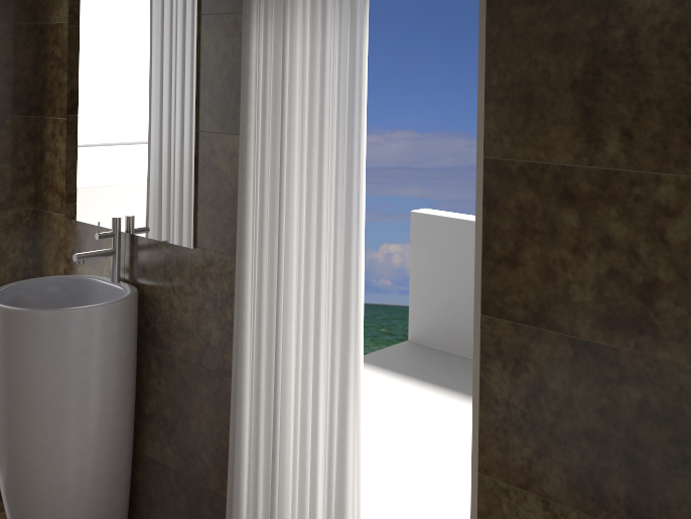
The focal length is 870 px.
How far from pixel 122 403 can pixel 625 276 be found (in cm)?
170

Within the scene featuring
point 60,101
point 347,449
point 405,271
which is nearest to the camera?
point 347,449

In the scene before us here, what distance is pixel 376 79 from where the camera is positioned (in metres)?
16.4

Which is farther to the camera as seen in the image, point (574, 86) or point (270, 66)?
point (270, 66)

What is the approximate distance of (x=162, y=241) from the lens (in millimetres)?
2838

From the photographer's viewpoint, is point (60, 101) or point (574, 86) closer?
point (574, 86)

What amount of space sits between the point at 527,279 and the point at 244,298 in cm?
91

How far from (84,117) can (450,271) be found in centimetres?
278

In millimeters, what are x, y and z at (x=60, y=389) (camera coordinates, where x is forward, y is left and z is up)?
(2710, 839, -371)

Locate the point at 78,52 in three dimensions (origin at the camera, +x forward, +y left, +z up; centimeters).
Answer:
(307, 97, 74)

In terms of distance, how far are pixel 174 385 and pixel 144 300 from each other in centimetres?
29

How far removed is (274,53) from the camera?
2.32 metres

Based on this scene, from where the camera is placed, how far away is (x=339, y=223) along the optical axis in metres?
2.27

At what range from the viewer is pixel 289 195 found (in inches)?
93.1

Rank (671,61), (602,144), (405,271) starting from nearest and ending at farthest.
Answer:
(671,61) < (602,144) < (405,271)

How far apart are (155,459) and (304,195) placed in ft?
3.78

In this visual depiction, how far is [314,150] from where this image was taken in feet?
7.52

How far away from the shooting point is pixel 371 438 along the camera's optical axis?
4.18 meters

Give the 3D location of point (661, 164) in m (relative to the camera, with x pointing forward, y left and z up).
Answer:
(1.69, -0.61, 0.18)

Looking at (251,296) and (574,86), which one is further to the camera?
(251,296)

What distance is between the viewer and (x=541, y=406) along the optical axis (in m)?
1.97

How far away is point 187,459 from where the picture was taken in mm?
2888

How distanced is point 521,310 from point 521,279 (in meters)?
0.07
